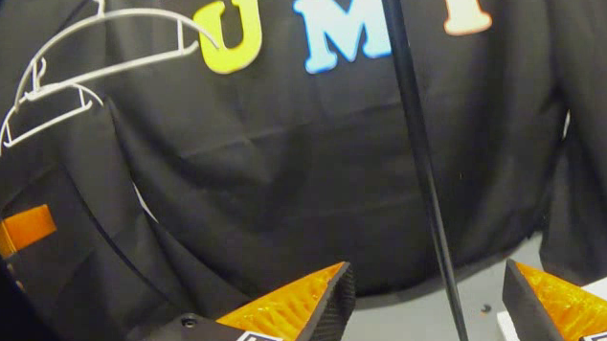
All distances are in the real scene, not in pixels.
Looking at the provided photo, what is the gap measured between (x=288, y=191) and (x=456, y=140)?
61.1cm

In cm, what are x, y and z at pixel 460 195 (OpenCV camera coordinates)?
(54.6, 11.3, 97.1)

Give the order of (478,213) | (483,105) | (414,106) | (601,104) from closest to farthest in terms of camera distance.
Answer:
(414,106) → (601,104) → (483,105) → (478,213)

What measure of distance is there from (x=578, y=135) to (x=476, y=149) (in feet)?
1.149

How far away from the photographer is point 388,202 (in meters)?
1.030

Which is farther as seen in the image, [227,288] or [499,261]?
[227,288]

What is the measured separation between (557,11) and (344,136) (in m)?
0.811

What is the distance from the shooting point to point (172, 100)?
3.487 feet

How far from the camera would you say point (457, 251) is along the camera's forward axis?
1097 mm

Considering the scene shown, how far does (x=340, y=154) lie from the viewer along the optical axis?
1.002m

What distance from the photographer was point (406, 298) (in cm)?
118.8

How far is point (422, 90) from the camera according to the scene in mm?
837

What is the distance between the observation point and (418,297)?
1156 millimetres

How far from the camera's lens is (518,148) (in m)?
0.841

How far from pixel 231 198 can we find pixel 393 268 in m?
0.712

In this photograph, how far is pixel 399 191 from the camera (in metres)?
1.003

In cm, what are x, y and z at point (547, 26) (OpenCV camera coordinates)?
(67.2, -49.0, 57.6)

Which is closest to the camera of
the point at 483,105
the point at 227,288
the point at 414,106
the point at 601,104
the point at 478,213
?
the point at 414,106

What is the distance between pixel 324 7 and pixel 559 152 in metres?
1.017

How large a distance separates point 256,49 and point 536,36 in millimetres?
916

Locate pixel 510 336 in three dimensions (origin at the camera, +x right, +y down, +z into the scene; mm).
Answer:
(289, 328, 342)

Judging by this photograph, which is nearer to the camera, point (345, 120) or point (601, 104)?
point (601, 104)

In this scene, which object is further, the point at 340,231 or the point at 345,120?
the point at 340,231
